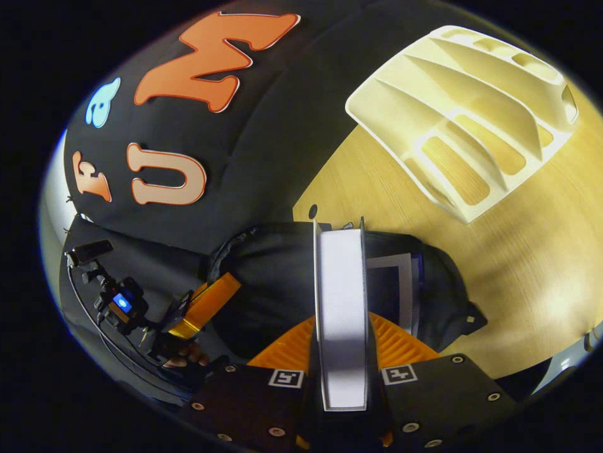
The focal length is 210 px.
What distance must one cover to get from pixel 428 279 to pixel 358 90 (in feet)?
1.16

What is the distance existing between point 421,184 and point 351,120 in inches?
18.59

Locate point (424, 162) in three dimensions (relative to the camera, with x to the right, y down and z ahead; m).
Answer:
(0.232, -0.146, 0.318)

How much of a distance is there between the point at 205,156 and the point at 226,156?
67 mm

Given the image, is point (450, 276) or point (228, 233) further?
point (228, 233)

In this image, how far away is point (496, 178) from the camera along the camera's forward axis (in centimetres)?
18.7

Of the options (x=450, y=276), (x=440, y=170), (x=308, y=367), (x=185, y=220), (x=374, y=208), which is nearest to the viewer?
(x=308, y=367)

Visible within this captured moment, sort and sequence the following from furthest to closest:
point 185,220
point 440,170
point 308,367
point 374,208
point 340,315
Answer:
point 185,220 → point 374,208 → point 440,170 → point 340,315 → point 308,367

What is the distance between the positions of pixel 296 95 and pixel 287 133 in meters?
0.14

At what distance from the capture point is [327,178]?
0.66m

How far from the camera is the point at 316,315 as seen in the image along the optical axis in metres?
0.12

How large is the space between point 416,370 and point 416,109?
0.42 metres

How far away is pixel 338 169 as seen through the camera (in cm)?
61.3

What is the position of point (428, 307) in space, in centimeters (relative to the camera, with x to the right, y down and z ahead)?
(17.0, 12.7, 21.5)

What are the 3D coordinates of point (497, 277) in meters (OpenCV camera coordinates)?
(0.268, 0.081, 0.170)

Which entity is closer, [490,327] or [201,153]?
[490,327]

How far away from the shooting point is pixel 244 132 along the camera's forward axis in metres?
0.49

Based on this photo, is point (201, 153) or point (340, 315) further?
point (201, 153)

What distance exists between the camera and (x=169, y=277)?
699 millimetres

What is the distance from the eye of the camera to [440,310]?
0.665 ft

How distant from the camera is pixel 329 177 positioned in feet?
2.15

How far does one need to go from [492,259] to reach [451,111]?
0.33 m

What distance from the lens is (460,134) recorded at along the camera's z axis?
0.24 metres
